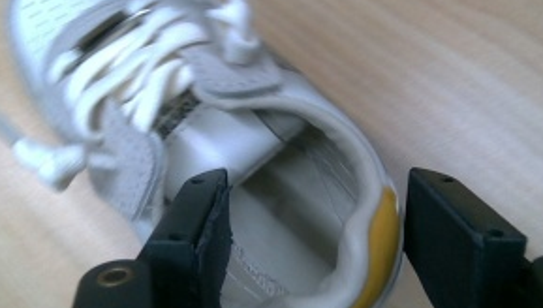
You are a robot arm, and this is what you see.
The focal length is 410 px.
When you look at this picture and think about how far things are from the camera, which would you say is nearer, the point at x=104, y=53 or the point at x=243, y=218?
point at x=104, y=53
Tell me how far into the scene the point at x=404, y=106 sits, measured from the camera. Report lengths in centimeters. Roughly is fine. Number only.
16
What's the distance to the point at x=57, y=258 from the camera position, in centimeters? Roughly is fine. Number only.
15
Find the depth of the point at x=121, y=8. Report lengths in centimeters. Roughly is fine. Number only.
12
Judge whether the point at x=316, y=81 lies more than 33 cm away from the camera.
no
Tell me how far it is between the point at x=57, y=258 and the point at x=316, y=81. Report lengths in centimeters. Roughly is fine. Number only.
12
